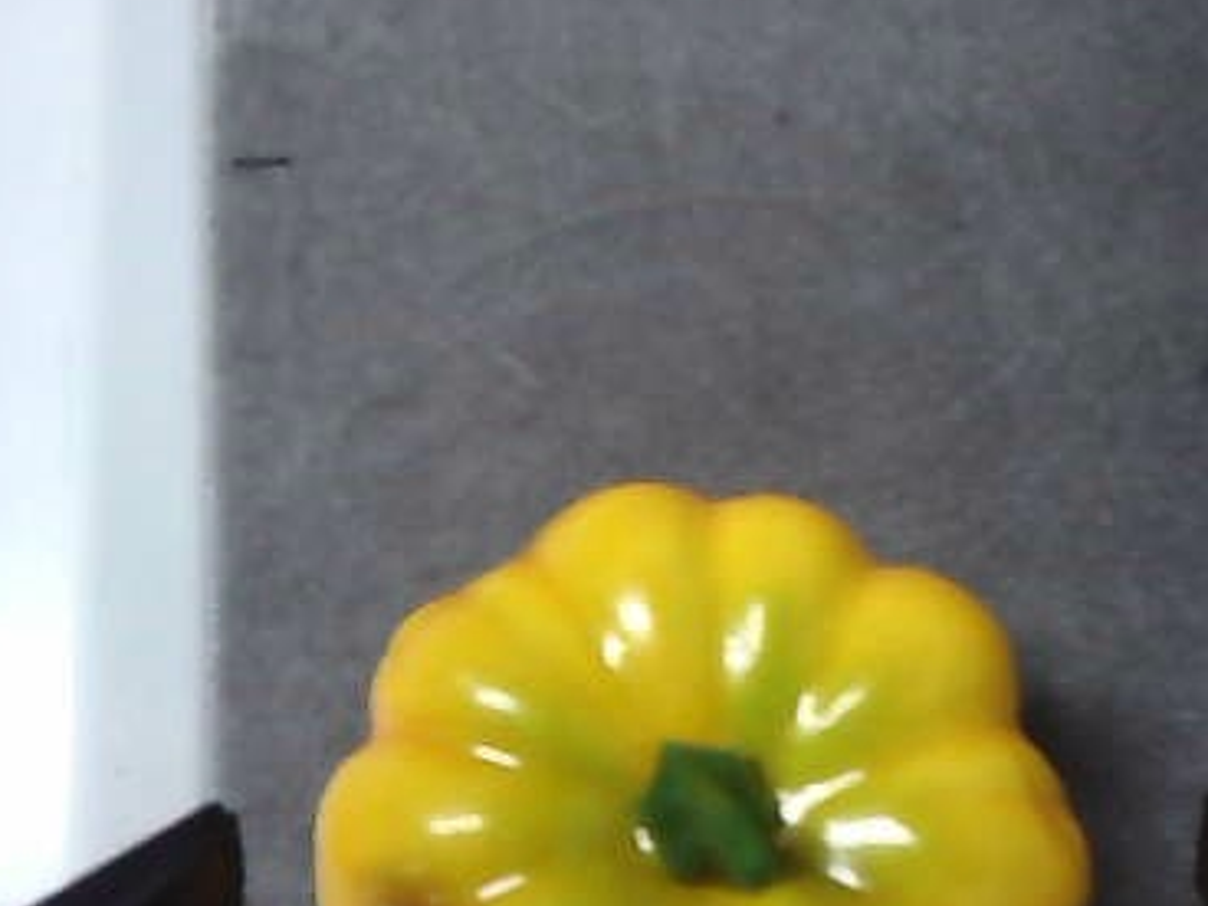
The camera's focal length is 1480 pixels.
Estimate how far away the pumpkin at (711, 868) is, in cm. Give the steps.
Actual size ≈ 6.7 cm
Endpoints: (316, 868), (1084, 868)
Size in pixels = 1084 - 316 = 768 px
Distance = focal length × actual size / size in pixels = 1480 × 6.7 / 768 = 12.9 cm
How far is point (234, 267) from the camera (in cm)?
21.7
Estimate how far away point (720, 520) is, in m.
0.142
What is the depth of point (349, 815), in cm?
12.9
